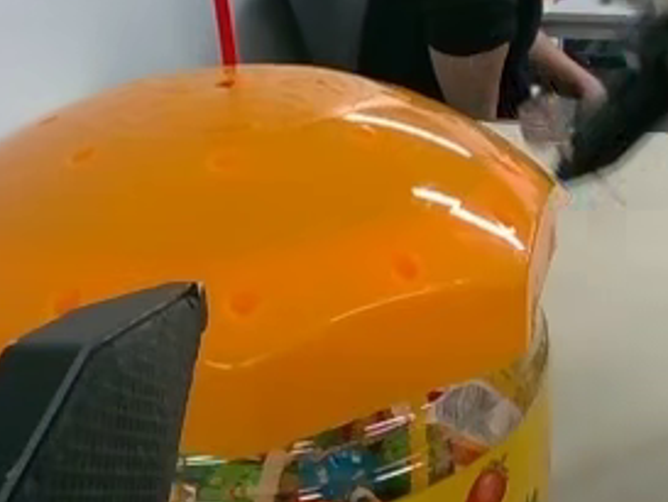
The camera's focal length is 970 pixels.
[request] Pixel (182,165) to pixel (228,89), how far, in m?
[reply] I'd say 0.034 meters.
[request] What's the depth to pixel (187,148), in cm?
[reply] Close to 17.5 centimeters.
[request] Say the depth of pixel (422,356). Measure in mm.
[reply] 158 millimeters.
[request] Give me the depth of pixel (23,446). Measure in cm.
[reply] Maybe 6.8 centimeters.
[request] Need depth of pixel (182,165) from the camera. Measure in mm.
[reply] I'd estimate 171 millimeters.
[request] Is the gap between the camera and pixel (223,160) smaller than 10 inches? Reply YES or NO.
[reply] YES
